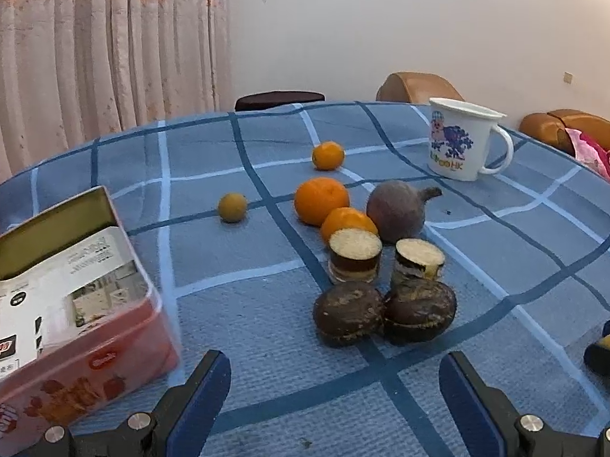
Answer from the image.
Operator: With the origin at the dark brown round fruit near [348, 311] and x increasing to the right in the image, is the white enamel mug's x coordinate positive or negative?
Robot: positive
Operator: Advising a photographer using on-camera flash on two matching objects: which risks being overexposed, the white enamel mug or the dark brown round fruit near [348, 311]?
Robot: the dark brown round fruit
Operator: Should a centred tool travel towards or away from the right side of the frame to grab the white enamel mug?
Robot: towards
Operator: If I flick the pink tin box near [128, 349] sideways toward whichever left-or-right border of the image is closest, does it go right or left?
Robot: left
